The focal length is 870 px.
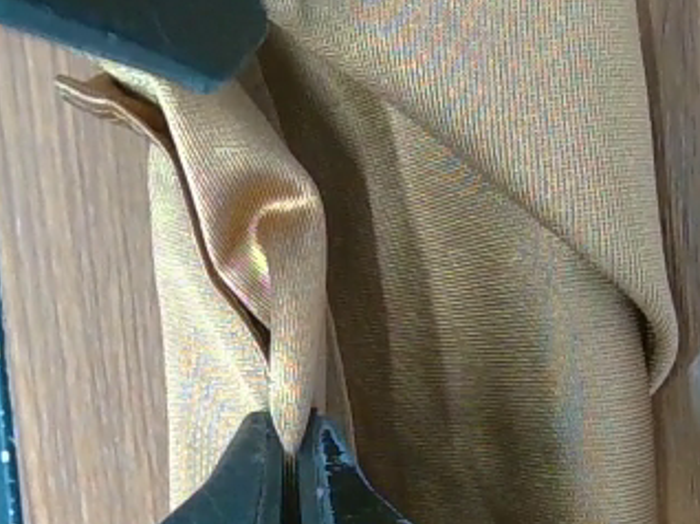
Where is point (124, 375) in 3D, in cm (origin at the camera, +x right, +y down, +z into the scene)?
(-5.5, 2.8, 20.8)

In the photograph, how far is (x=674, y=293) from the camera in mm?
123

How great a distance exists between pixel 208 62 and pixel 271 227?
1.96 inches

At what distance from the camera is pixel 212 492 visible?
0.102 meters

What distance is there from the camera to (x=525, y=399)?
0.131 m

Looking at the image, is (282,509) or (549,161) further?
(549,161)

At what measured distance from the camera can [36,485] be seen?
0.786ft

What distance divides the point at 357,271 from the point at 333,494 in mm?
54

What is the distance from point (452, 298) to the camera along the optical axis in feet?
0.454

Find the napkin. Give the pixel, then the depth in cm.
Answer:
[505, 225], 13.2 cm

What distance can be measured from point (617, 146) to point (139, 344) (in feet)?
0.410

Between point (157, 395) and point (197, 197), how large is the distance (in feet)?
0.242

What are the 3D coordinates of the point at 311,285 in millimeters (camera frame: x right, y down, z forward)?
(-6, 4, 139)

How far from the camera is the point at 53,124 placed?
223 millimetres

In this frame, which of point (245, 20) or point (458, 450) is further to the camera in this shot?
point (458, 450)

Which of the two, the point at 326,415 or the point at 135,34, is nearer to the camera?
the point at 135,34

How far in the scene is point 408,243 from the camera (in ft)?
0.470

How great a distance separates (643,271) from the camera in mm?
120
